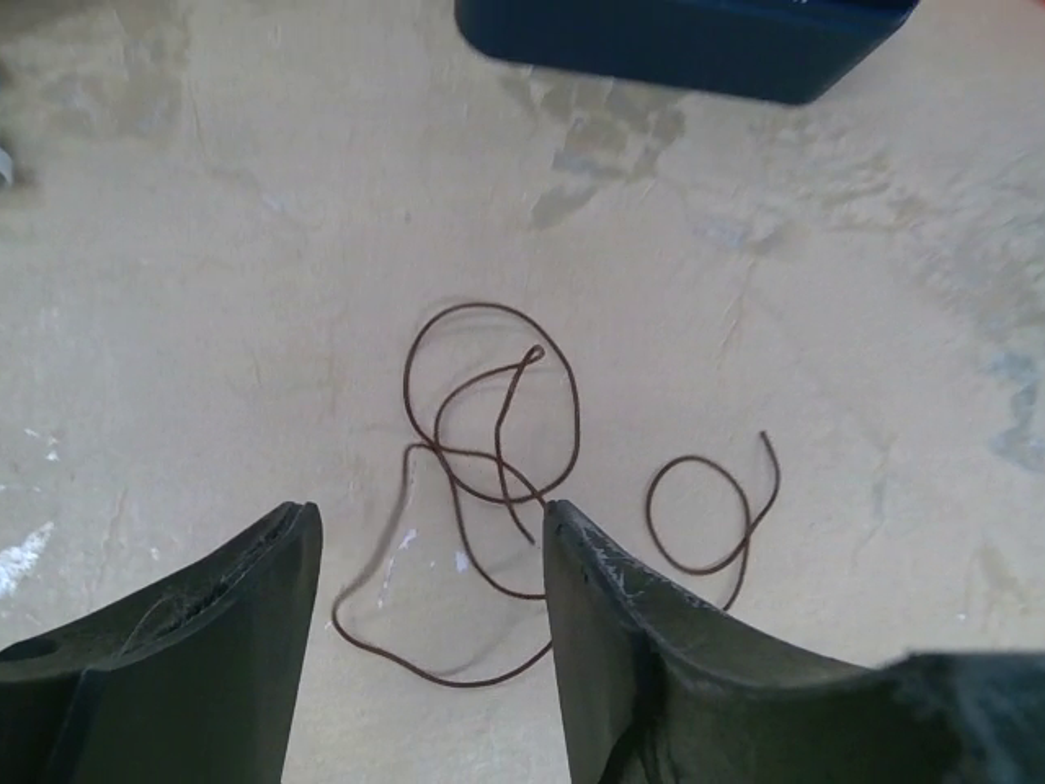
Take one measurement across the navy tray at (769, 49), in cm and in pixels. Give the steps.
Real size ~ 16.2 cm
Opposite edges: (484, 52), (869, 52)
Size in pixels = 869 - 484 = 385 px
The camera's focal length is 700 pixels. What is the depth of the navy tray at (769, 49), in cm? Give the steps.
Depth = focal length * real size / size in pixels = 700 * 16.2 / 385 = 29.5 cm
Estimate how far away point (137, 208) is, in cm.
26.3
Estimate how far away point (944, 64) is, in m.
0.355
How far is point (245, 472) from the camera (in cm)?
25.5
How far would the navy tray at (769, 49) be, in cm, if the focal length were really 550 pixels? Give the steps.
Depth = focal length * real size / size in pixels = 550 * 16.2 / 385 = 23.1 cm
